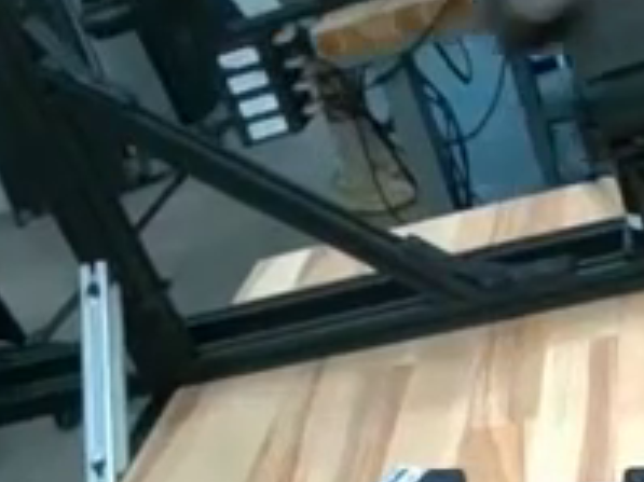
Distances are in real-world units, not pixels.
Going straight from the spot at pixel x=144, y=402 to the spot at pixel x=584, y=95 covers 38.1 centimeters.
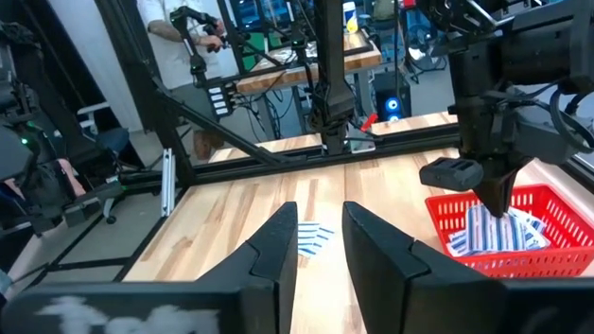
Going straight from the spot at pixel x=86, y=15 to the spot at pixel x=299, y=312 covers 363.2 centimeters.
